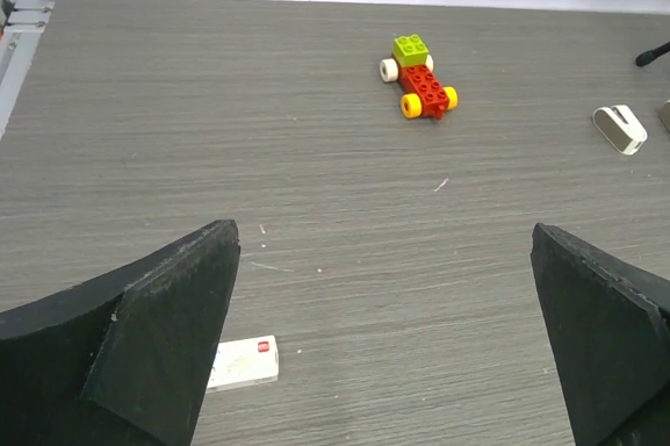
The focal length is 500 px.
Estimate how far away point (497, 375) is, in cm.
40.9
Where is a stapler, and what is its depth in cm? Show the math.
Pixel: (616, 122)
Endpoints: (603, 107), (639, 147)
Size in pixels = sqrt((639 - 603)^2 + (147 - 107)^2) = 54 px
Actual size: about 6.3 cm
Distance = focal length * actual size / size in pixels = 500 * 6.3 / 54 = 58.3 cm
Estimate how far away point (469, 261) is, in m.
0.474
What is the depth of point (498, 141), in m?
0.581
